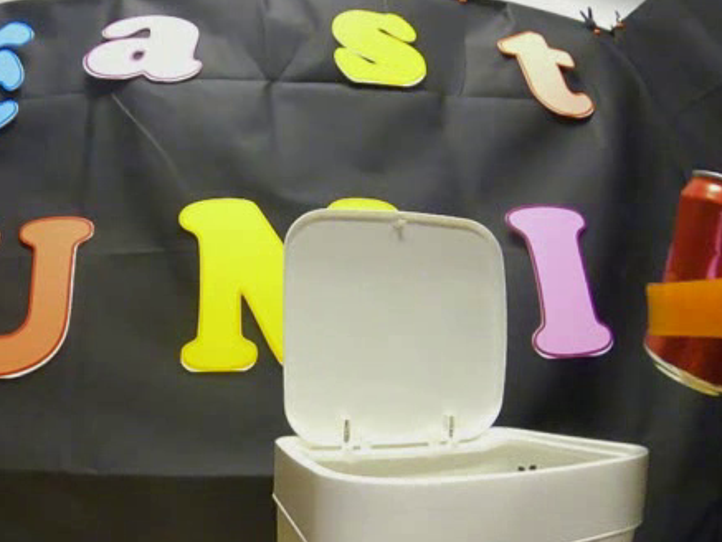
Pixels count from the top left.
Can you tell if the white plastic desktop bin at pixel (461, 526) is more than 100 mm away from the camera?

yep

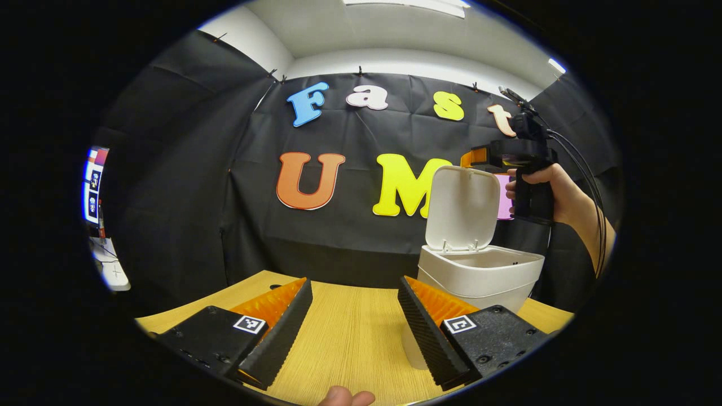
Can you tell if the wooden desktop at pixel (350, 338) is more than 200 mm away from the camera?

yep

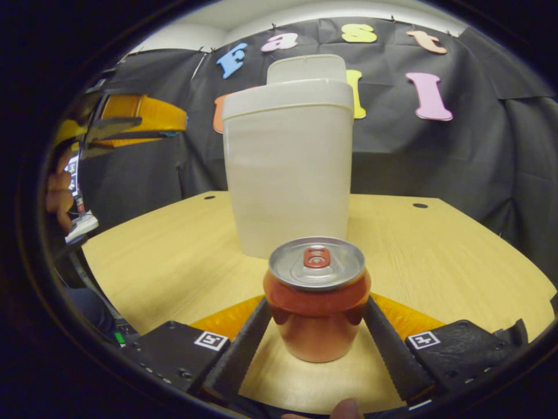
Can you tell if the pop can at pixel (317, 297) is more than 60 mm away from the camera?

yep

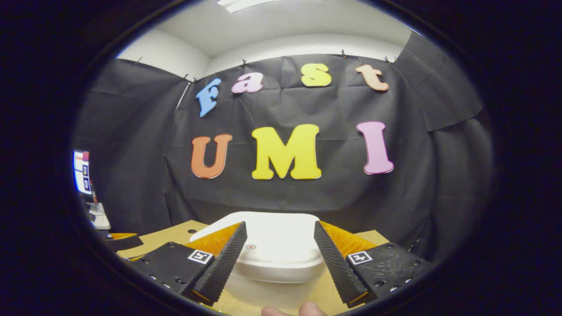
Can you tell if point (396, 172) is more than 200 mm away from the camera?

yep

